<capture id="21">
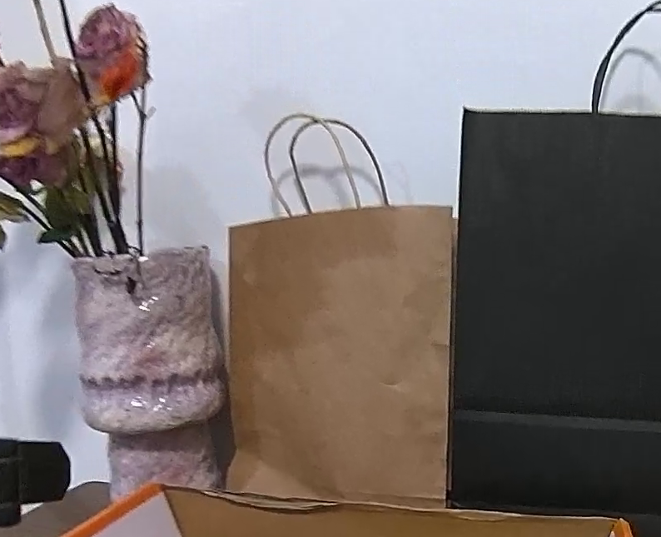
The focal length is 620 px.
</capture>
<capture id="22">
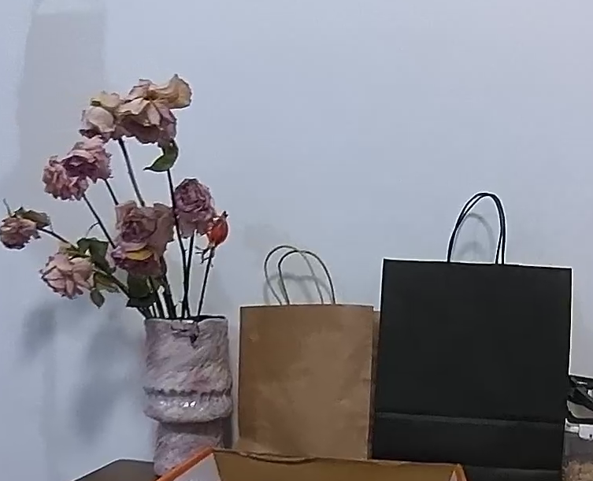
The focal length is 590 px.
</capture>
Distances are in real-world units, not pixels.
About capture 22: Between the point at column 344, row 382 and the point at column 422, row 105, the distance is 16.9 in.
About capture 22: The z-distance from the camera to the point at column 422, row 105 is 34.0 in.
